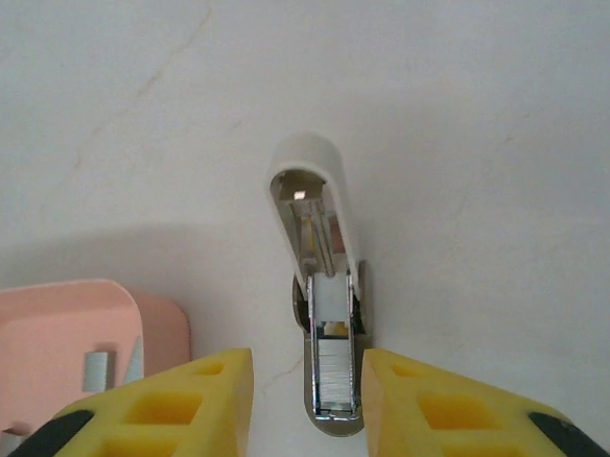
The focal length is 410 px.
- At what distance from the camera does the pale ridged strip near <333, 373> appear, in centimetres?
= 15.2
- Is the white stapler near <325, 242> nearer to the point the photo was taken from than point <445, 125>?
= Yes
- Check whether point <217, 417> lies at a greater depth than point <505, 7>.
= No
